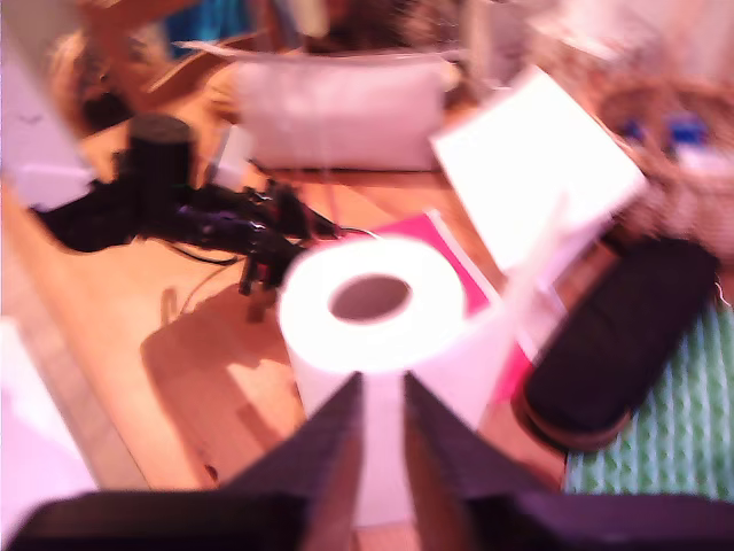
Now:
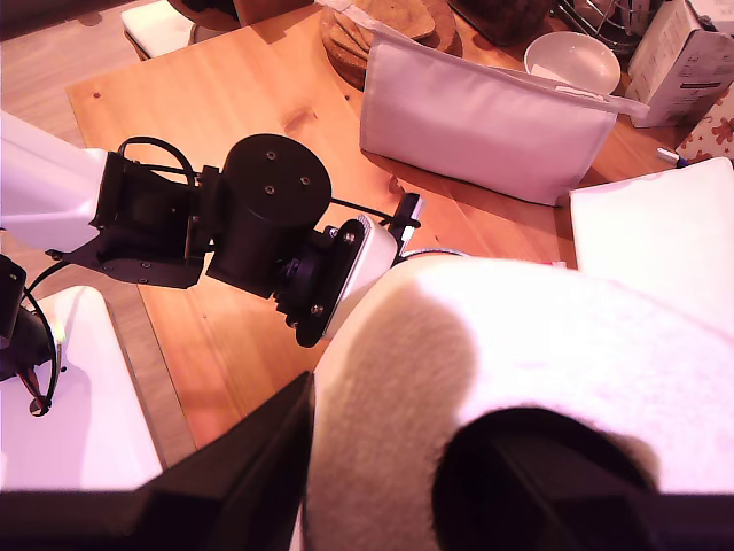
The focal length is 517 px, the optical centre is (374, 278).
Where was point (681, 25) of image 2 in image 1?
[481, 7]
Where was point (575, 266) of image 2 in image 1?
[462, 203]
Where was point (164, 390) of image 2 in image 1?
[84, 391]
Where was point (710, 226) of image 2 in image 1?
[545, 115]
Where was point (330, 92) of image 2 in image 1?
hidden
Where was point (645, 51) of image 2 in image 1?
[470, 47]
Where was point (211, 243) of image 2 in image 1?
moved
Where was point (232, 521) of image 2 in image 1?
on the gripper
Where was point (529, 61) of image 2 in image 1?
hidden
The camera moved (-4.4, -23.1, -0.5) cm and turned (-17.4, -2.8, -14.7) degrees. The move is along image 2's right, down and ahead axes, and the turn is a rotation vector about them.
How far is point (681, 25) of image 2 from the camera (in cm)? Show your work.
Same point in image 1: (481, 7)
Lens distortion: small
Corrected for the turn = (481, 7) rotated by (17.4, 2.8, 14.7) degrees = (643, -191)
Disparity in y = -191 − 25 = -216 px
Pixels from centre = -191 − 278 = -469 px
Depth = (focal length × move down − pixels from centre × move ahead) / disparity = (517 × (-23.1) − (-469) × (-0.5)) / (-216) = (-11942.7 − 234.5) / (-216) = -12177.2 / (-216) = 56.4 cm
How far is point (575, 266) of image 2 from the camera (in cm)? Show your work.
Same point in image 1: (462, 203)
Lens distortion: small
Corrected for the turn = (462, 203) rotated by (17.4, 2.8, 14.7) degrees = (537, 62)
Disparity in y = 62 − 266 = -204 px
Pixels from centre = 62 − 278 = -216 px
Depth = (focal length × move down − pixels from centre × move ahead) / disparity = (517 × (-23.1) − (-216) × (-0.5)) / (-204) = (-11942.7 − 108) / (-204) = -12050.7 / (-204) = 59.1 cm
